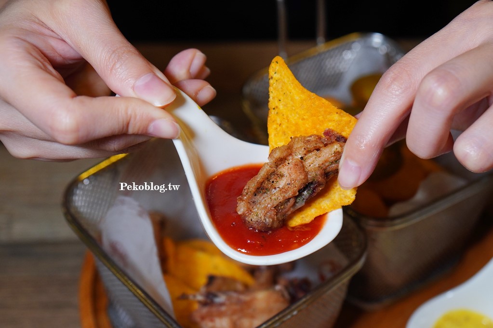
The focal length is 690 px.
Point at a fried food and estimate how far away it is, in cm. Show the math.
Pixel: (305, 123)
Endpoints: (279, 56), (327, 211)
Span in the image = √((327 − 279)² + (211 − 56)²) = 162 px
True span ≈ 6.6 cm
Depth = focal length × true span ÷ span in the image = 690 × 6.6 ÷ 162 = 28.1 cm
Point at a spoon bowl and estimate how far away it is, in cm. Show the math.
Pixel: (222, 157)
Endpoints: (167, 108), (300, 257)
Span in the image = √((300 − 167)² + (257 − 108)²) = 200 px
True span ≈ 8.0 cm
Depth = focal length × true span ÷ span in the image = 690 × 8.0 ÷ 200 = 27.6 cm
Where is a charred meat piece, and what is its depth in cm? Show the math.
Pixel: (290, 179)
Endpoints: (244, 220), (339, 134)
Span in the image = √((339 − 244)² + (220 − 134)²) = 128 px
True span ≈ 4.9 cm
Depth = focal length × true span ÷ span in the image = 690 × 4.9 ÷ 128 = 26.4 cm
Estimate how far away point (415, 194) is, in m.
0.353
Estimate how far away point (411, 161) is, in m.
0.365
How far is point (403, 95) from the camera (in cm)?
24.5
